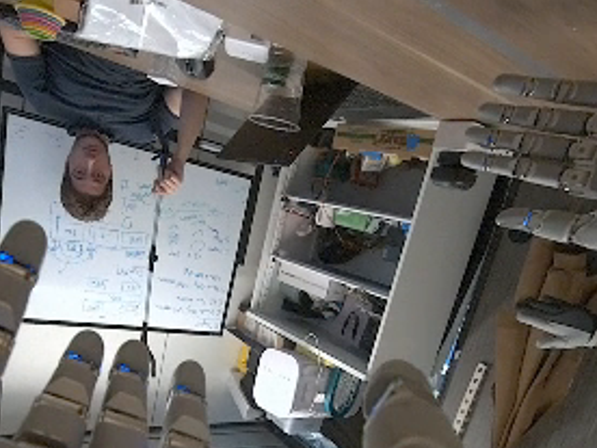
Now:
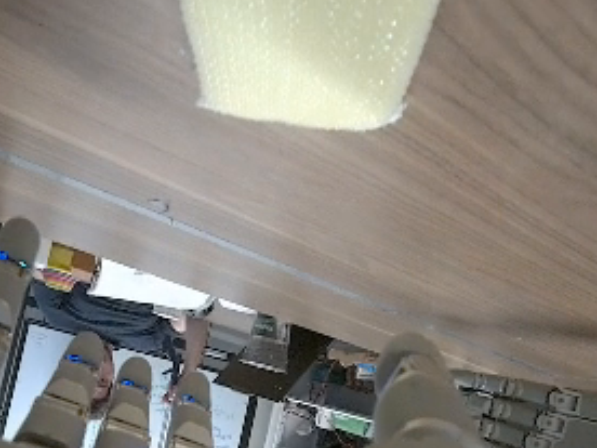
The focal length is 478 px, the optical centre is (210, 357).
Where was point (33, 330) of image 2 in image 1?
[15, 122]
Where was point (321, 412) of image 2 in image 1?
[322, 209]
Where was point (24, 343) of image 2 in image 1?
[4, 142]
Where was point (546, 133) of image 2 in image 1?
out of view
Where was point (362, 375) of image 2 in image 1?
[367, 166]
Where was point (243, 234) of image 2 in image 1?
out of view
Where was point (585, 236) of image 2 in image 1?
out of view
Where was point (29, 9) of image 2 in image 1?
out of view
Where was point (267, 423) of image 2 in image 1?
[266, 224]
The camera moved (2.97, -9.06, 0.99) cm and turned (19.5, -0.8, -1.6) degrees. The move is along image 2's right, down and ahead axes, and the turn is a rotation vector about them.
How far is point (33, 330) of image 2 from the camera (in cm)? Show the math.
Same point in image 1: (15, 122)
Lens distortion: small, but non-square pixels can throw off triangulation
Estimated depth: about 201.9 cm
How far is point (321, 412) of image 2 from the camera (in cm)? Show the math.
Same point in image 1: (322, 209)
Lens distortion: small, but non-square pixels can throw off triangulation
Estimated depth: about 241.5 cm
